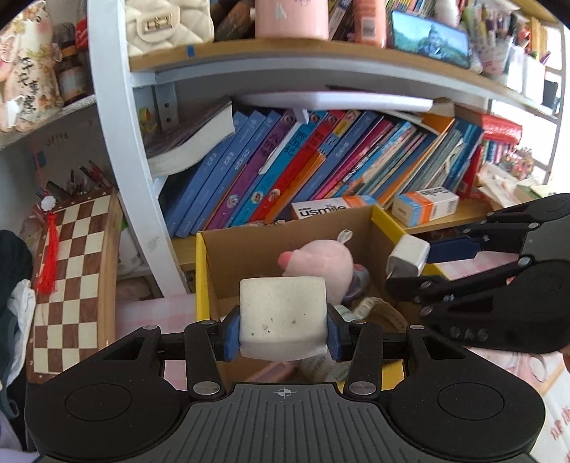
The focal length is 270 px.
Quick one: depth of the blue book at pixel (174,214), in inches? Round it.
About 16 inches
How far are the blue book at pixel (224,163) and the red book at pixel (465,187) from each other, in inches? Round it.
About 21 inches
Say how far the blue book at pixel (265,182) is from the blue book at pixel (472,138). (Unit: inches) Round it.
About 18 inches
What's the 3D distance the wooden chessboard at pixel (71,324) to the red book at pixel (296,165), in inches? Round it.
About 15 inches
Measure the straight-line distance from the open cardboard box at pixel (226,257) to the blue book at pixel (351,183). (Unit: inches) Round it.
About 10 inches
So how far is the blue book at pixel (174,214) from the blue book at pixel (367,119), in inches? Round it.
About 14 inches
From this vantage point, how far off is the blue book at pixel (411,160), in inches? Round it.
About 17 inches
